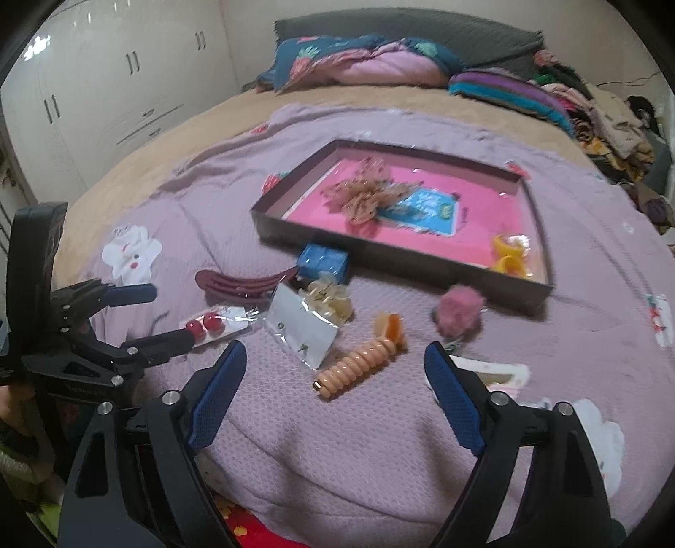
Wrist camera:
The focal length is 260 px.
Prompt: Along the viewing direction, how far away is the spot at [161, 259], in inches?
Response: It's 11.6 in away.

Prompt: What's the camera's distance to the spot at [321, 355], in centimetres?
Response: Roughly 18.4 cm.

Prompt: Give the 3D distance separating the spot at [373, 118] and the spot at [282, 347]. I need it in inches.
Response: 22.2 in or so.

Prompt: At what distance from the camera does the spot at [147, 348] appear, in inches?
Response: Its depth is about 4.8 in.

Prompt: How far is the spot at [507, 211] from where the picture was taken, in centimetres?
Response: The depth is 28.7 cm.

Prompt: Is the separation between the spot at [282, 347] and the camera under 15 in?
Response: yes

